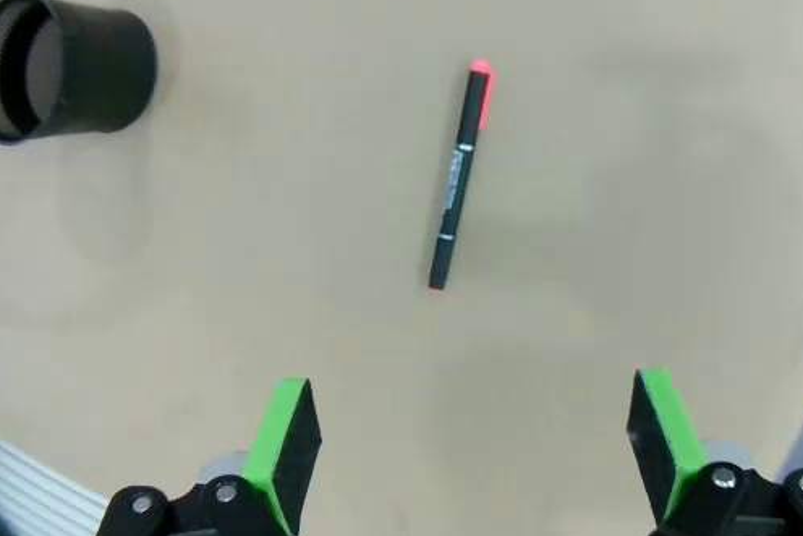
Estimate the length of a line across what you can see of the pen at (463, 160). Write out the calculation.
Physical size ≈ 13.3 cm
Endpoints: (436, 292), (485, 62)
Apparent size = √((485 - 436)² + (292 - 62)²) = 235 px
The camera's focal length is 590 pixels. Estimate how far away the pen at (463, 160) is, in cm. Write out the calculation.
Distance = focal length × physical size / apparent size = 590 × 13.3 / 235 = 33.4 cm
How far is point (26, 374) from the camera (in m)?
0.378
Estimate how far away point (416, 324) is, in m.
0.353
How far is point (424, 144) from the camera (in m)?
0.333
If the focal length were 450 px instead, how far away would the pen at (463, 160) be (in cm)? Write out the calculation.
Distance = focal length × physical size / apparent size = 450 × 13.3 / 235 = 25.5 cm
